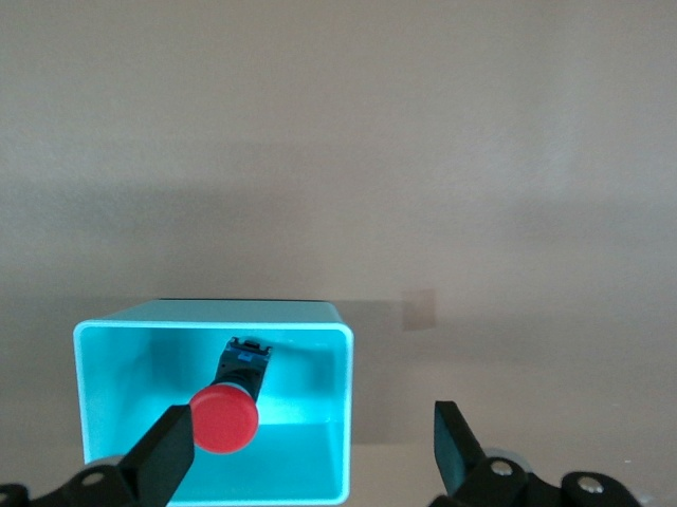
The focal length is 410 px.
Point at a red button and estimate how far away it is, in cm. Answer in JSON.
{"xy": [224, 417], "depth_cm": 20.8}
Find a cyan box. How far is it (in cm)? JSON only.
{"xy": [212, 314], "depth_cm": 23.4}
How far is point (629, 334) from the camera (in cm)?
30.0
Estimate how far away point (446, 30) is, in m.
0.259
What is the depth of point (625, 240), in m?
0.288
